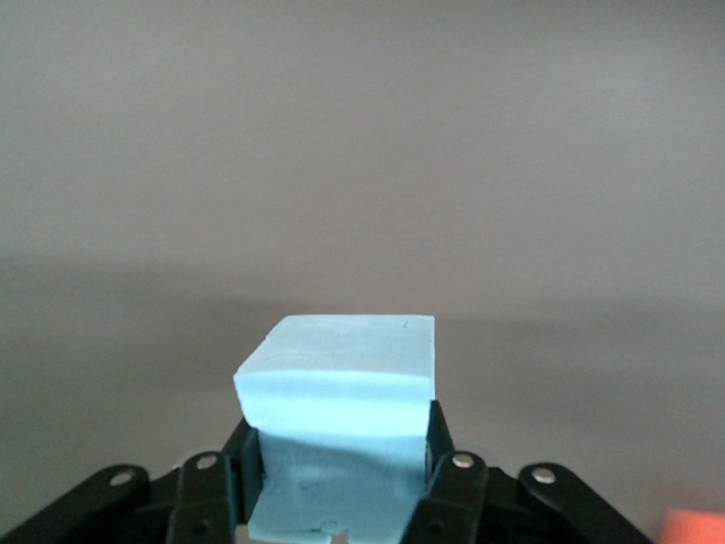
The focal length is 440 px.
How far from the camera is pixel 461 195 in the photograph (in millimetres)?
324

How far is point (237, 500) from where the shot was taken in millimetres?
121

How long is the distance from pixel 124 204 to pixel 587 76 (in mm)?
351

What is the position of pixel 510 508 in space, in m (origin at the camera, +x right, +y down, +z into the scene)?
(0.034, 0.056, 0.103)

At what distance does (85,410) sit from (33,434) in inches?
2.11

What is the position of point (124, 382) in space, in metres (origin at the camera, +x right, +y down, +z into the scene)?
(-0.201, 0.090, 0.362)

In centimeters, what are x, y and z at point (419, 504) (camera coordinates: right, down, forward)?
(1.1, 4.8, 9.0)

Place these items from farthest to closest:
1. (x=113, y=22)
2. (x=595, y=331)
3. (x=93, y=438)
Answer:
(x=93, y=438) → (x=595, y=331) → (x=113, y=22)

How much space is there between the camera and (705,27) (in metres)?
0.298

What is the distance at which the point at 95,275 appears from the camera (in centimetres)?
34.3

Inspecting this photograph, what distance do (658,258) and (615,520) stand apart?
30.2cm

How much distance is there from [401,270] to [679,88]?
0.767 feet

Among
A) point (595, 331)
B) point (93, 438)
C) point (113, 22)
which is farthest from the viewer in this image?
point (93, 438)

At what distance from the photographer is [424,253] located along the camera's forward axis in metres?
0.334

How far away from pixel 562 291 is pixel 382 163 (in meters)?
0.170

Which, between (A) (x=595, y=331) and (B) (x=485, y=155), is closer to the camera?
(B) (x=485, y=155)

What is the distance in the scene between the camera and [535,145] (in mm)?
316

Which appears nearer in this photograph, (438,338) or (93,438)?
(438,338)

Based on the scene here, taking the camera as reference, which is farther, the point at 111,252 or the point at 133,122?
the point at 111,252

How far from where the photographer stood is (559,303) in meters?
0.340

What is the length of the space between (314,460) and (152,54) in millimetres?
306

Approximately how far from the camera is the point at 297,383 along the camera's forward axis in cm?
12.7

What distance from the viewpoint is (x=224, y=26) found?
30.3 cm
